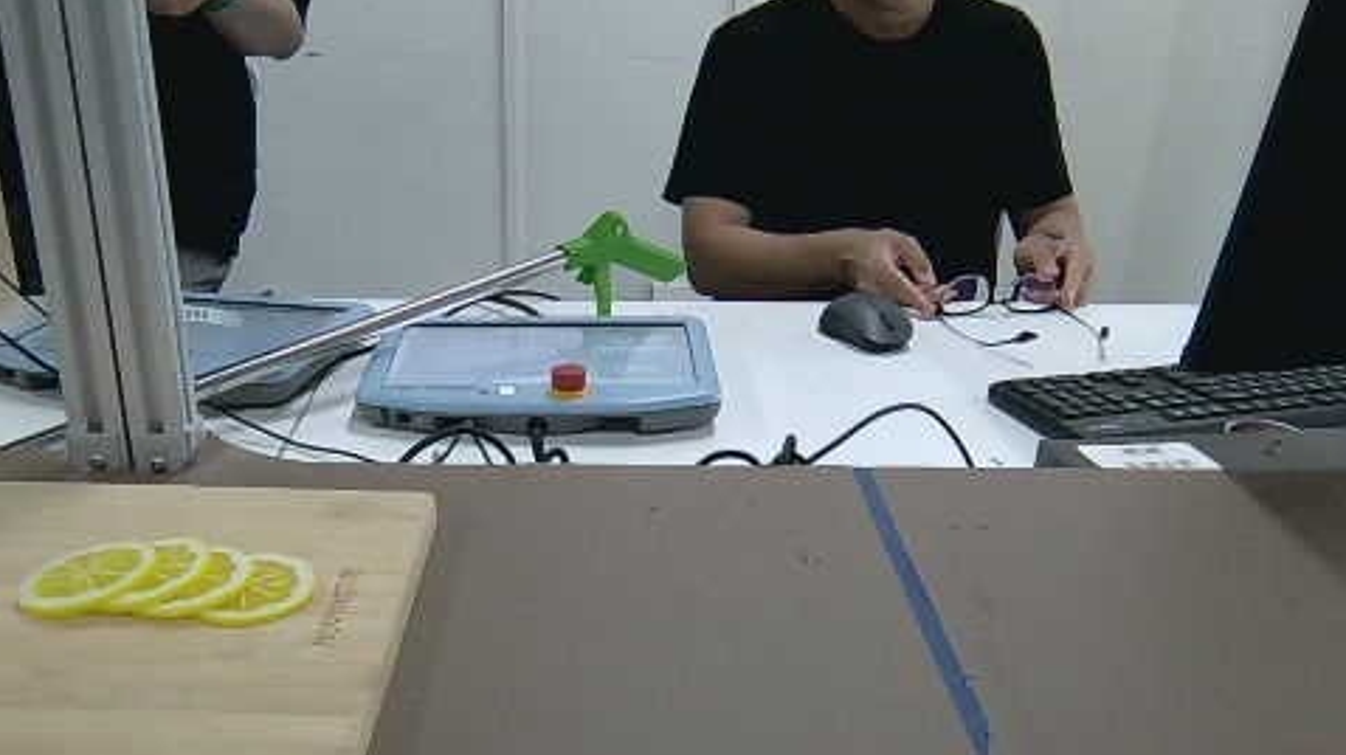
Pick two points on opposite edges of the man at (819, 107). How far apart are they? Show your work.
Physical size ≈ 45.5 cm
Opposite edges: (688, 107), (1054, 107)
Apparent size = 1054 - 688 = 366 px
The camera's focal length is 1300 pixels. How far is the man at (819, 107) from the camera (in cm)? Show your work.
Distance from the camera = focal length × physical size / apparent size = 1300 × 45.5 / 366 = 161.6 cm
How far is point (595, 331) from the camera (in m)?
1.19
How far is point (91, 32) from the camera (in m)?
0.60
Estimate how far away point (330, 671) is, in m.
0.51
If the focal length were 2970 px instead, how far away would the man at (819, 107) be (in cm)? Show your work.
Distance from the camera = focal length × physical size / apparent size = 2970 × 45.5 / 366 = 369.2 cm
